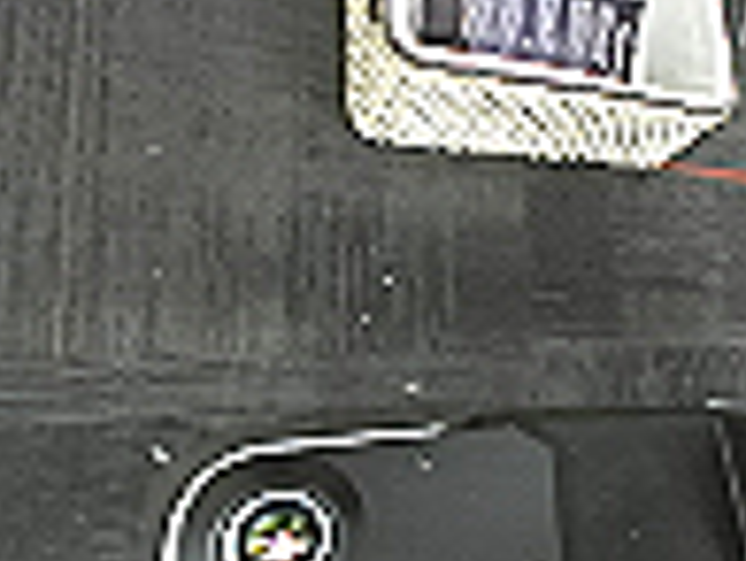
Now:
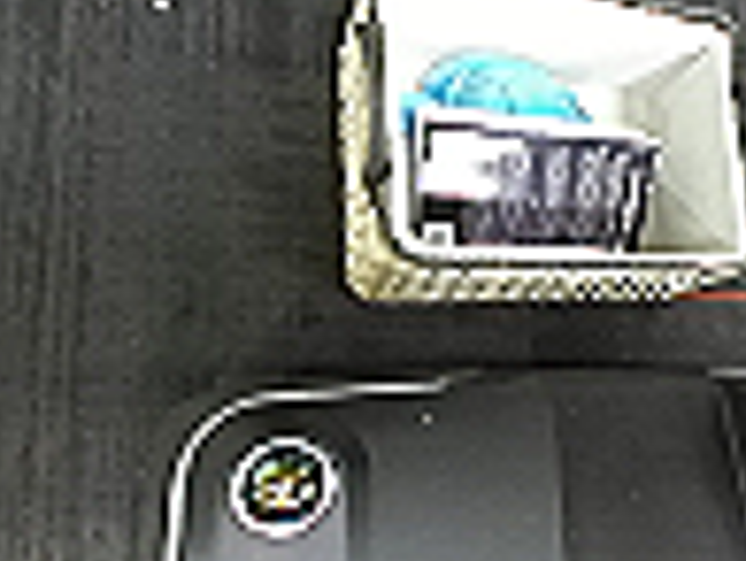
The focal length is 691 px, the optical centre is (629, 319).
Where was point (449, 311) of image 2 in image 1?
[448, 158]
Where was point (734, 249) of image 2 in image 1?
[714, 92]
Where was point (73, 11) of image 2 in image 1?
out of view
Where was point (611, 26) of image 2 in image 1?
out of view
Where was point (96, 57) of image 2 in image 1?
out of view
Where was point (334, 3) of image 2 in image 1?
out of view
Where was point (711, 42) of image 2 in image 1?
out of view
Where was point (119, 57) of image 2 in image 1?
out of view
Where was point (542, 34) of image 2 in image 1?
out of view
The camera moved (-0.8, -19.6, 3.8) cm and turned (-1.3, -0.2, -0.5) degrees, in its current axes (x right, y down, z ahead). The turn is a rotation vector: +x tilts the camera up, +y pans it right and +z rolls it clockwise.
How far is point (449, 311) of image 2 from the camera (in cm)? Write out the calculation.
In image 1: (448, 158)
Lens distortion: small
Corrected for the turn = (448, 158) rotated by (1.3, 0.2, 0.5) degrees = (451, 140)
Shift in y = 140 - 311 = -171 px
Pixels from centre = 140 - 319 = -179 px
Depth = (focal length * move down - pixels from centre * move ahead) / shift = (691 * (-19.6) - (-179) * 3.8) / (-171) = (-13543.6 - (-680.2)) / (-171) = -12863.4 / (-171) = 75.2 cm
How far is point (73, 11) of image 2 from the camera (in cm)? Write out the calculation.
In image 1: out of view, so can't triangulate
Depth ~ 62.3 cm
